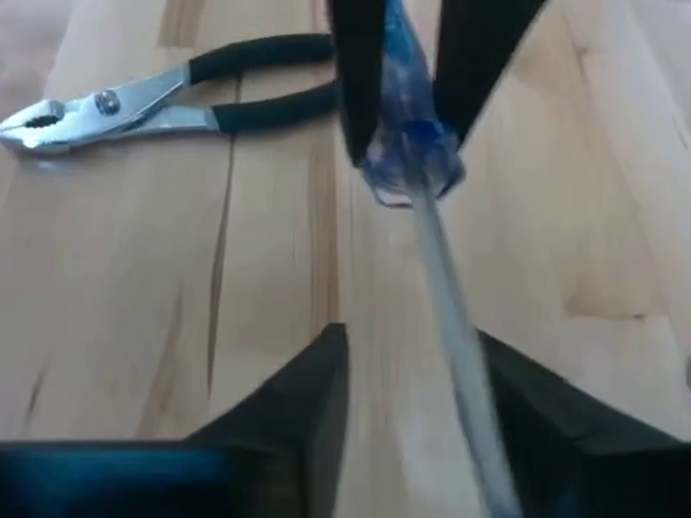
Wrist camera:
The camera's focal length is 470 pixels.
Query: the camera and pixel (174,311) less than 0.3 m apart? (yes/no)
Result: yes
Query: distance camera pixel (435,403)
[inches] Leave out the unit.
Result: 6.2
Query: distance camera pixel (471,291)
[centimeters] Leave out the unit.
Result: 17.8
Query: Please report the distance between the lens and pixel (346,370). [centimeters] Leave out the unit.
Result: 8.9
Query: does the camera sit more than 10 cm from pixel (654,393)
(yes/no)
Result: yes
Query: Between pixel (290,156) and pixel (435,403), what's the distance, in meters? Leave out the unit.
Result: 0.118
